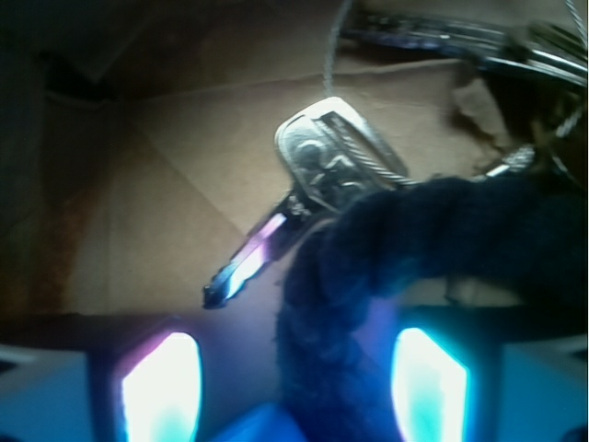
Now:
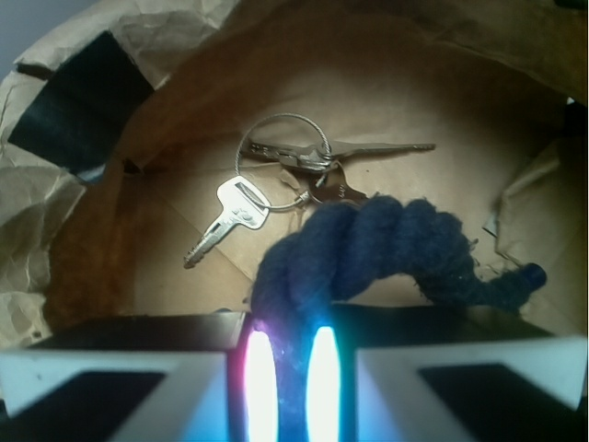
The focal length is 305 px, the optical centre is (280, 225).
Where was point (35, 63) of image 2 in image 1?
out of view
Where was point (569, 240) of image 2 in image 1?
out of view
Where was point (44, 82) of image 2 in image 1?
out of view
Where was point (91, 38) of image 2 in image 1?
out of view
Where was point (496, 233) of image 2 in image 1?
out of view
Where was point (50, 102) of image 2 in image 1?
moved
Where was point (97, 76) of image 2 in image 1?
out of view
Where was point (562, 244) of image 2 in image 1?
out of view
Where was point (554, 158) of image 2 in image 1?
out of view
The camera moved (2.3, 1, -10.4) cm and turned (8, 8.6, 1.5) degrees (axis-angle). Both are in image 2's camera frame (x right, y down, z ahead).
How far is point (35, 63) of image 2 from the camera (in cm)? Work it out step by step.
Same point in image 1: out of view, so can't triangulate
Depth ≈ 6.8 cm
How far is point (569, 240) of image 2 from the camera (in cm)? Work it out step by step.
Same point in image 1: out of view, so can't triangulate
Depth ≈ 13.6 cm
